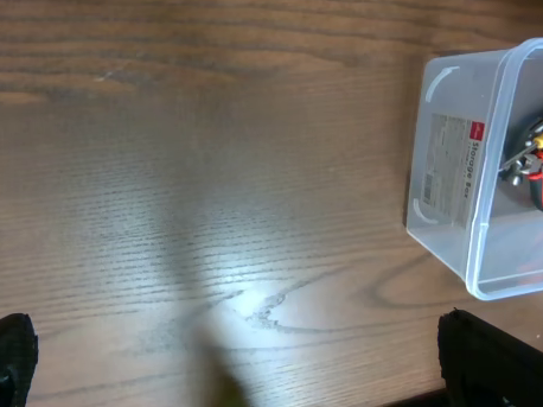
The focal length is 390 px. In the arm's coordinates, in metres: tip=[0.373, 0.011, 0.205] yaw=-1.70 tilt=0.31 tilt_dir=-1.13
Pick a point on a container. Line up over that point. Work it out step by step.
Container: pixel (519, 250)
Going straight down, the gripper lands at: (177, 159)
Offset right in the image: about 0.366 m
Offset up in the image: about -0.117 m
Image right, in the arm's axes = (cos(yaw), sin(yaw)) = (cos(-1.70), sin(-1.70)) = (-0.129, -0.992)
Image up, in the arm's axes = (-sin(yaw), cos(yaw)) = (0.992, -0.129)
Move = offset right * image right + offset up * image up = 0.366 * (-0.129, -0.992) + (-0.117) * (0.992, -0.129) = (-0.163, -0.348) m
New position = tip + move = (0.373, 0.011) + (-0.163, -0.348) = (0.210, -0.337) m
Length of the move = sqrt((-0.163)^2 + (-0.348)^2) = 0.384 m
Already lined up (within 0.02 m)? 0.384 >= 0.02, so no
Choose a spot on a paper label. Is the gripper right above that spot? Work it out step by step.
Paper label: pixel (457, 135)
Going straight down, the gripper lands at: (177, 159)
Offset right in the image: about 0.202 m
Offset up in the image: about 0.021 m
Image right, in the arm's axes = (cos(yaw), sin(yaw)) = (cos(-1.70), sin(-1.70)) = (-0.129, -0.992)
Image up, in the arm's axes = (-sin(yaw), cos(yaw)) = (0.992, -0.129)
Move = offset right * image right + offset up * image up = 0.202 * (-0.129, -0.992) + 0.021 * (0.992, -0.129) = (-0.005, -0.203) m
New position = tip + move = (0.373, 0.011) + (-0.005, -0.203) = (0.368, -0.192) m
Length of the move = sqrt((-0.005)^2 + (-0.203)^2) = 0.203 m
Lined up (within 0.02 m)? 0.203 >= 0.02, so no
